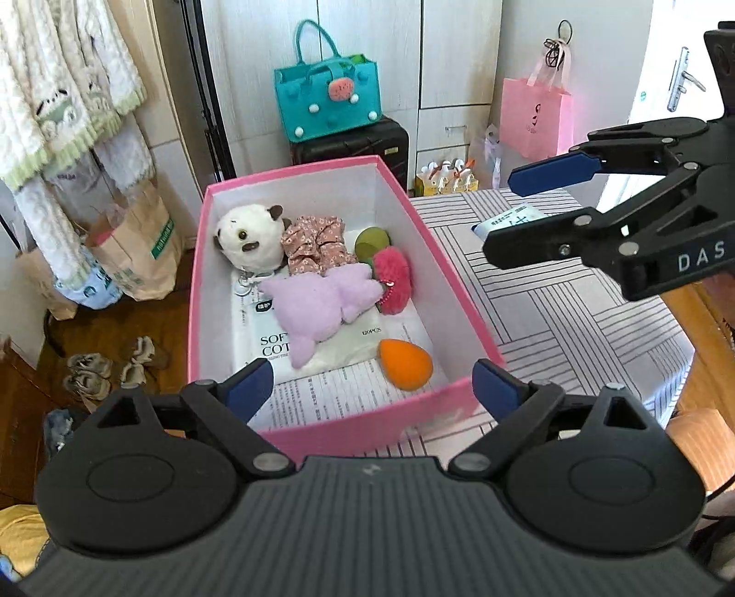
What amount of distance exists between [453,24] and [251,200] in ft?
3.51

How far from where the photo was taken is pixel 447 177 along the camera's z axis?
1324mm

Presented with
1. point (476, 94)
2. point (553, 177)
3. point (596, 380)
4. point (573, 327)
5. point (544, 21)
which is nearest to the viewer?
point (553, 177)

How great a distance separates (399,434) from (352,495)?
0.681 feet

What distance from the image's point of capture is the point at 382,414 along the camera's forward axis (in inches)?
7.51

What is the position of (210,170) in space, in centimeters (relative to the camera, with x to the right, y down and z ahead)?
(-65.4, -46.3, 124.3)

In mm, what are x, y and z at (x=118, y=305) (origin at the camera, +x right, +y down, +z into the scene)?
(-1082, 96, 1181)

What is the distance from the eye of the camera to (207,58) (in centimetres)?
61.4

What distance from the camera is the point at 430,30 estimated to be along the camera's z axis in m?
0.93

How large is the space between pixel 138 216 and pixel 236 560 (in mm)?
1134

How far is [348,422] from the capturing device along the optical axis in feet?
0.61

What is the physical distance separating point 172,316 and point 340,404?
113.4 centimetres

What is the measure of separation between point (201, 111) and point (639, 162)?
1388mm

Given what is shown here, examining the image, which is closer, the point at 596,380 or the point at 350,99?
the point at 596,380

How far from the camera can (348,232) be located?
0.45 meters

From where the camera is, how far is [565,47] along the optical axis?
2.393 ft

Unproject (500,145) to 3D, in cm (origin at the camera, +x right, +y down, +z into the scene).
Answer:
(51.5, -54.3, 120.8)

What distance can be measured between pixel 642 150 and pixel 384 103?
1126mm

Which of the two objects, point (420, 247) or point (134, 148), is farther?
point (134, 148)

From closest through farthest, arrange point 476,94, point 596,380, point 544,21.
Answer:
point 596,380, point 544,21, point 476,94

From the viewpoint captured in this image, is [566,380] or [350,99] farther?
[350,99]

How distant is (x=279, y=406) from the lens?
290 mm

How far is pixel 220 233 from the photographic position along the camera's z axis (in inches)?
13.10
